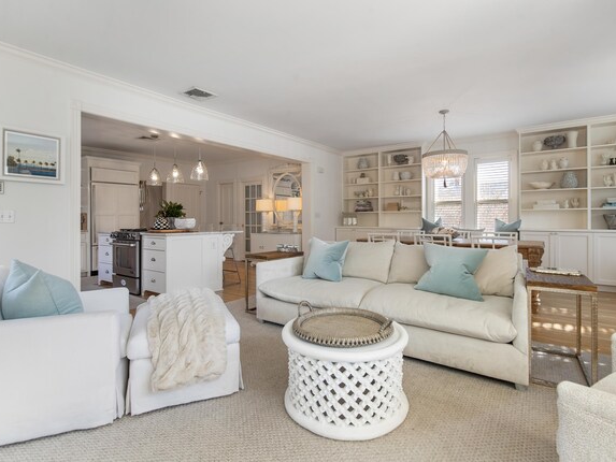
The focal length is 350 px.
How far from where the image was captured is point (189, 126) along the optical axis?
14.0ft

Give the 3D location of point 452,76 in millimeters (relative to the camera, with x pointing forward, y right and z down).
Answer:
(3416, 1420, -1521)

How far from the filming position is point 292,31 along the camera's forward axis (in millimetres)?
2626

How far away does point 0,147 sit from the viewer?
2824mm

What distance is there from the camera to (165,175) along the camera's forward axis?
26.4 ft

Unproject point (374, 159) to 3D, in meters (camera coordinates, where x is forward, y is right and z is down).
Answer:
(7.11, 1.37, -1.47)

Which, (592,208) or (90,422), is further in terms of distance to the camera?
(592,208)

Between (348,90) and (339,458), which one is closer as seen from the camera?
(339,458)

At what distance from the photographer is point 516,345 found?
80.9 inches

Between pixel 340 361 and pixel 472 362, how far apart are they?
42.4 inches

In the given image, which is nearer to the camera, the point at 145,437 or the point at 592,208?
the point at 145,437

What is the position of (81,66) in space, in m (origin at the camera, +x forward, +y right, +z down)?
(3.19, -2.07, -1.50)

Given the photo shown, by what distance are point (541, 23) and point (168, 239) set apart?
4.18 metres

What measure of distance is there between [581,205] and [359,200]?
3.67 meters

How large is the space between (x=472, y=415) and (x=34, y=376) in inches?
84.0

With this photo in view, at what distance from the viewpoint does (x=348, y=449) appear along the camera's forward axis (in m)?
1.56

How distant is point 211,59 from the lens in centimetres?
308

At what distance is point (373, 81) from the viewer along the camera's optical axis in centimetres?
354

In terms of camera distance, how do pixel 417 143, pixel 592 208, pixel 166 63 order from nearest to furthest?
pixel 166 63, pixel 592 208, pixel 417 143

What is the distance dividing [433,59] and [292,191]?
16.3 feet

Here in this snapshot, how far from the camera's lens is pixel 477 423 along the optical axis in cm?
174

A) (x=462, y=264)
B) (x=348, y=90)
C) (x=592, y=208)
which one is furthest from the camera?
(x=592, y=208)

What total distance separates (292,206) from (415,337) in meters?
4.83
